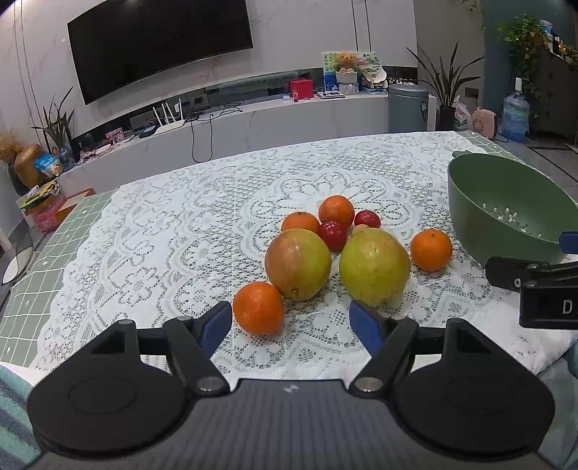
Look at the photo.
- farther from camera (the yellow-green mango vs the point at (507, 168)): the point at (507, 168)
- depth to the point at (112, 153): 56.2 inches
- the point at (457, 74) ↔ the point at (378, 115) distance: 33.0 inches
